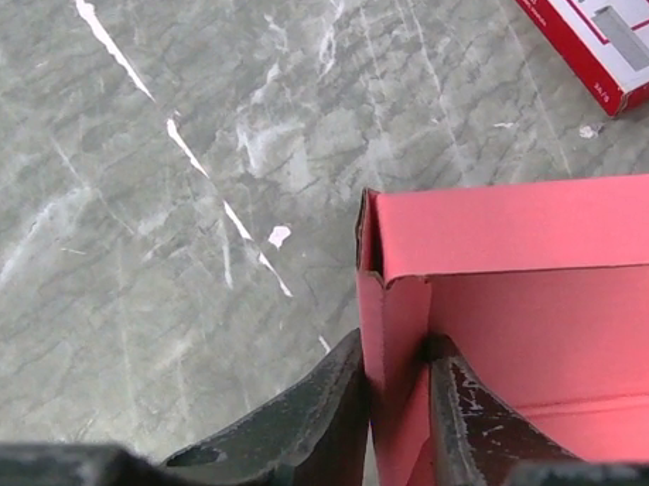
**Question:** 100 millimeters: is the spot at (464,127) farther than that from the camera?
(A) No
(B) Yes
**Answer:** B

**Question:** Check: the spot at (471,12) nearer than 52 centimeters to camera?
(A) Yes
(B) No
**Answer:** A

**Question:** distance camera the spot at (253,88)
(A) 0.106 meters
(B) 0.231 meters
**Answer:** B

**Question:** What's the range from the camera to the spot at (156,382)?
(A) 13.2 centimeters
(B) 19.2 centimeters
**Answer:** B

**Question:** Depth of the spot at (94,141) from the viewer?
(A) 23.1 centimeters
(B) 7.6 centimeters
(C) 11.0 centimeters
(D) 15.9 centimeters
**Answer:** A

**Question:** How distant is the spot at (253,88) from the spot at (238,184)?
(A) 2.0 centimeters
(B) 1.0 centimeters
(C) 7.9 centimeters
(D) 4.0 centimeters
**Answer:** D

